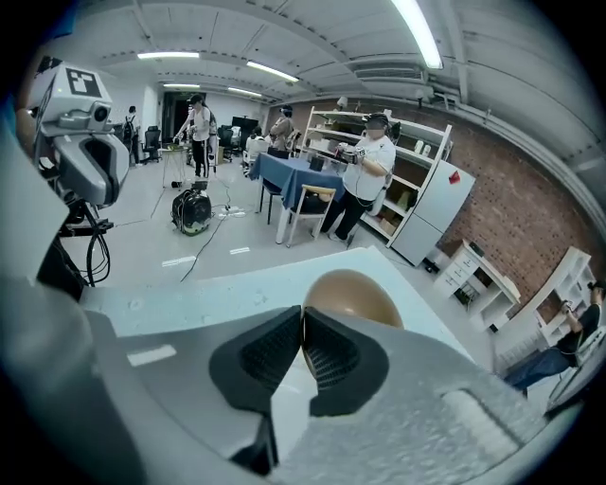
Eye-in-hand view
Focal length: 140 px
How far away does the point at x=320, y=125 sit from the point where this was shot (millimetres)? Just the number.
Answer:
2856
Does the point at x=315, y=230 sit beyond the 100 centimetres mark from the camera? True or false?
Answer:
true
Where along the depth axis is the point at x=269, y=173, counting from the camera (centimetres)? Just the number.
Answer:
136.0
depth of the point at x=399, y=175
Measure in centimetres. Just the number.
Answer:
220.5
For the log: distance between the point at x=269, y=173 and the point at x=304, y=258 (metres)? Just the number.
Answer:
0.931
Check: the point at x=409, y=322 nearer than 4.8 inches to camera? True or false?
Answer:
false
